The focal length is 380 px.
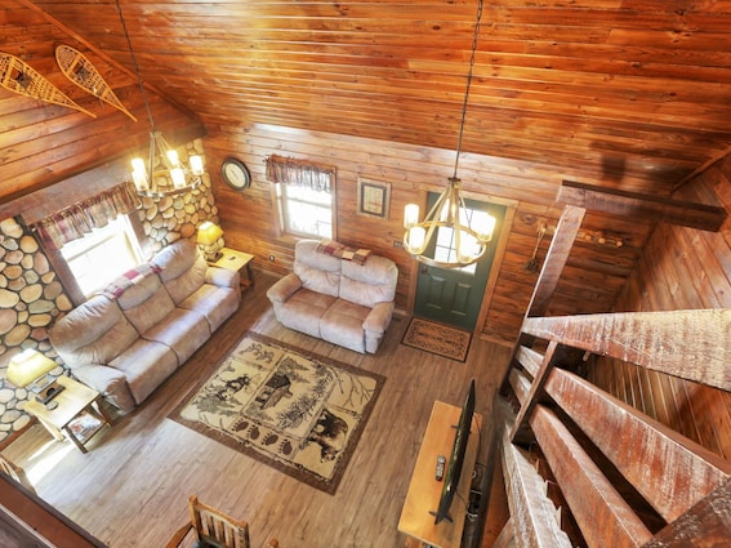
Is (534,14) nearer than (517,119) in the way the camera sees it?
Yes

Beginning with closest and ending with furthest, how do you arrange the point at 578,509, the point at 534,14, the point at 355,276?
1. the point at 578,509
2. the point at 534,14
3. the point at 355,276

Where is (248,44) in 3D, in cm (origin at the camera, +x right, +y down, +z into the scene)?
(-88, -172, 282)

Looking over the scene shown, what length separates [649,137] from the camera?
2675 mm

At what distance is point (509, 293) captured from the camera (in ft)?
14.6

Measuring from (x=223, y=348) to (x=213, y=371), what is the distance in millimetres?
376

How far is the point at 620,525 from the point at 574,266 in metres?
3.44

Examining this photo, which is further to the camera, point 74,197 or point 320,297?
point 320,297

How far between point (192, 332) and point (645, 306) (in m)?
4.54

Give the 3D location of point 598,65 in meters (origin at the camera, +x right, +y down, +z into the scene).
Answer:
(1.30, -1.16, 2.11)

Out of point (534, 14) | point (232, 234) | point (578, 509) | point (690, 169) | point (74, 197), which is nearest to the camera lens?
point (578, 509)

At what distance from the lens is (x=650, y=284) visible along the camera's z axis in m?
3.09

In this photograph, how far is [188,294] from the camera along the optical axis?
485 centimetres

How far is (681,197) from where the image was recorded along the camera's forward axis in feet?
10.0

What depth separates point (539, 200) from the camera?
3.79 meters

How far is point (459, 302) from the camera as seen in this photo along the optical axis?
16.0 feet

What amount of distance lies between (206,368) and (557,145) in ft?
14.1

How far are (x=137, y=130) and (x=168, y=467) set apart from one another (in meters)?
3.49

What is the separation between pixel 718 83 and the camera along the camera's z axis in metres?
1.99

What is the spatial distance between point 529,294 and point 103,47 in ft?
16.1

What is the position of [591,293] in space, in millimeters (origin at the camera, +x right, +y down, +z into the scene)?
(2364, 203, 3975)

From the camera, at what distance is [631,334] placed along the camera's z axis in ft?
3.28

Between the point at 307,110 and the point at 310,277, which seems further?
the point at 310,277
